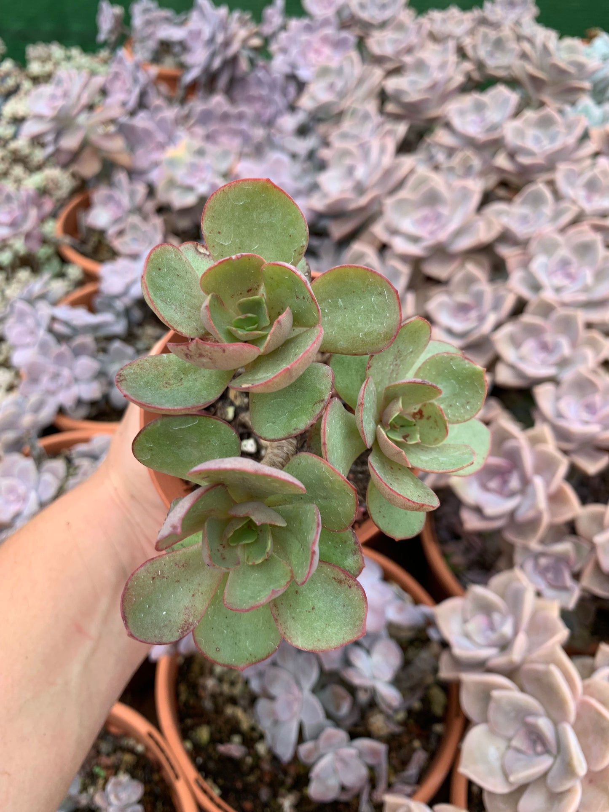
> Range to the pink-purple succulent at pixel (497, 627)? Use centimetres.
40
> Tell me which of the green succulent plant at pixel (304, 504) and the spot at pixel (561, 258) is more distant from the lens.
spot at pixel (561, 258)
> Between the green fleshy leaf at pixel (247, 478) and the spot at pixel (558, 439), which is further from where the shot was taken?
spot at pixel (558, 439)
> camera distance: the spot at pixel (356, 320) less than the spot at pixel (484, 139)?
Yes
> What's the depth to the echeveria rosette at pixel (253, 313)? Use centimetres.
26
